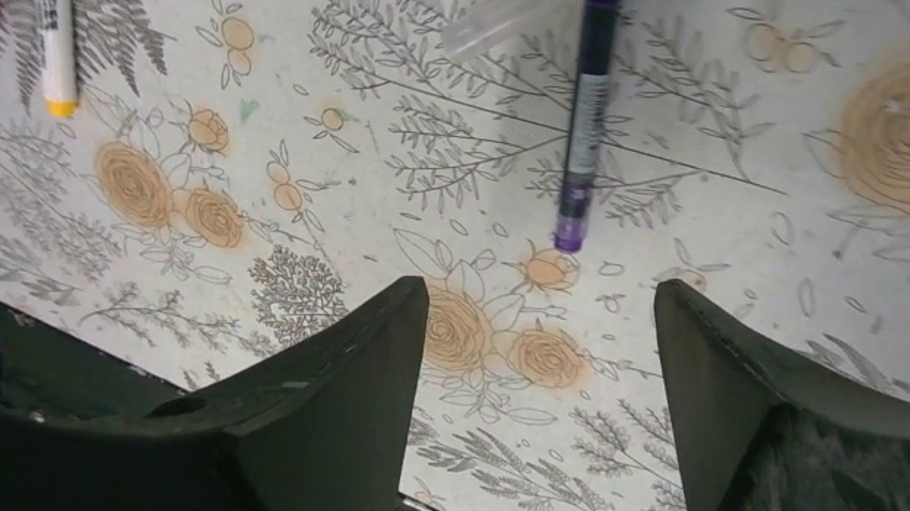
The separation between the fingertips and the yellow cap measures 22 cm.
